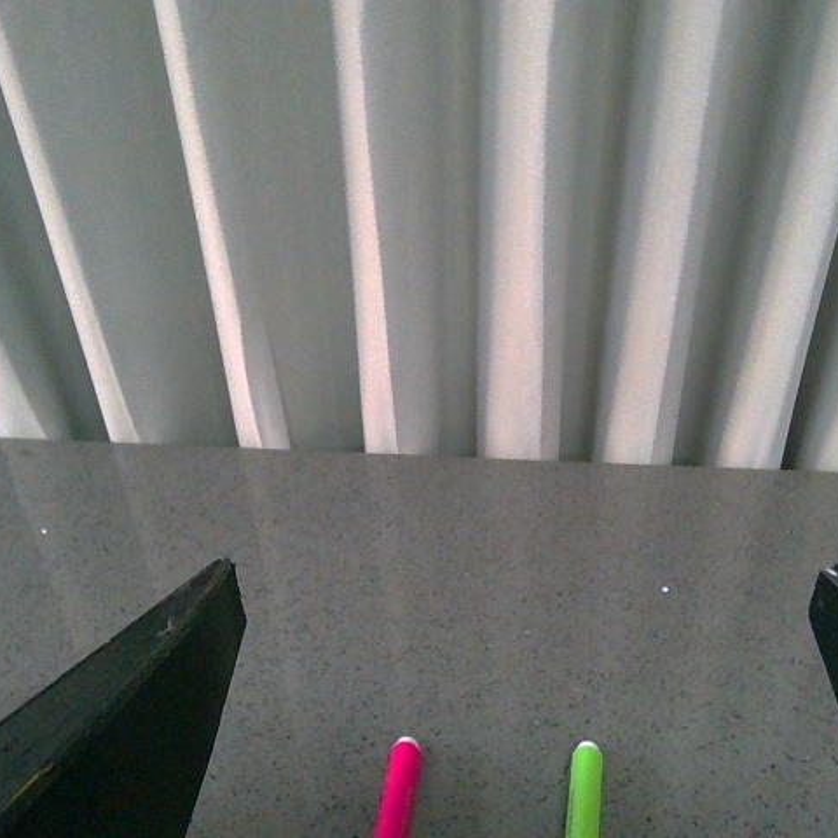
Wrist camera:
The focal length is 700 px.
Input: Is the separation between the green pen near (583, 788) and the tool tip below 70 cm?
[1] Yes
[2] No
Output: 1
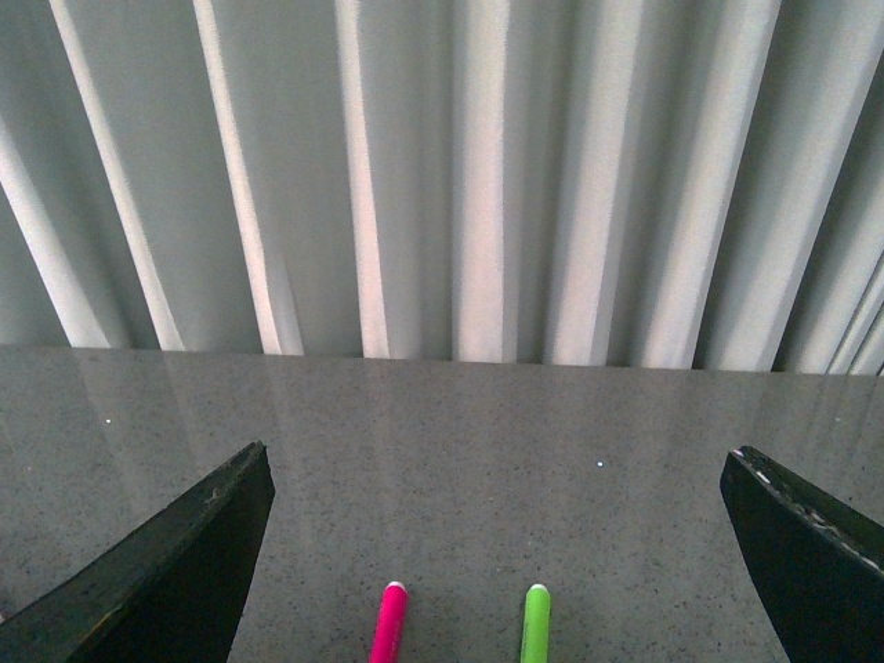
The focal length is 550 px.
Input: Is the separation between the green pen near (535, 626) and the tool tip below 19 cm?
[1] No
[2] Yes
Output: 1
